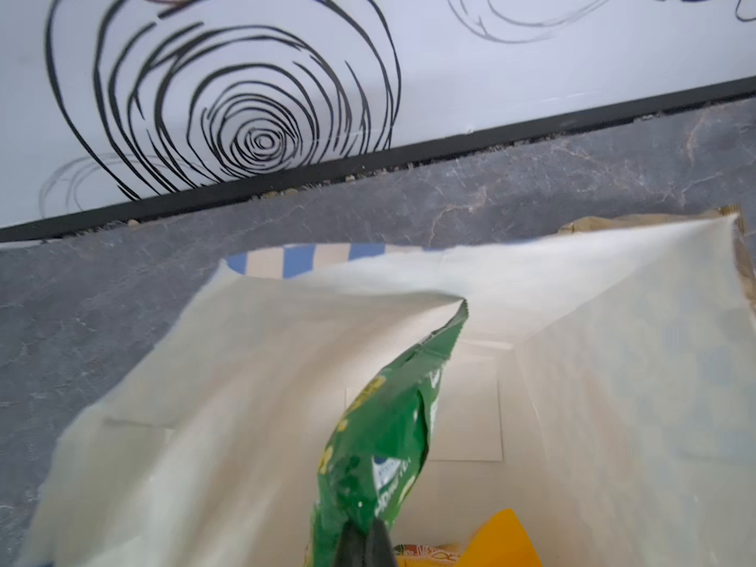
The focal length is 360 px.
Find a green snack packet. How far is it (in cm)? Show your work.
Position in the image: (374, 456)
Opposite edges: (322, 454), (406, 496)
Size in the image = sqrt((406 - 322)^2 + (496 - 454)^2) = 94 px
True size ≈ 2.4 cm
Depth = focal length * true size / size in the image = 360 * 2.4 / 94 = 9.2 cm
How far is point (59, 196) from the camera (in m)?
0.386
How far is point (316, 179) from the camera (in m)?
0.422
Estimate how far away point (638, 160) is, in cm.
42.1
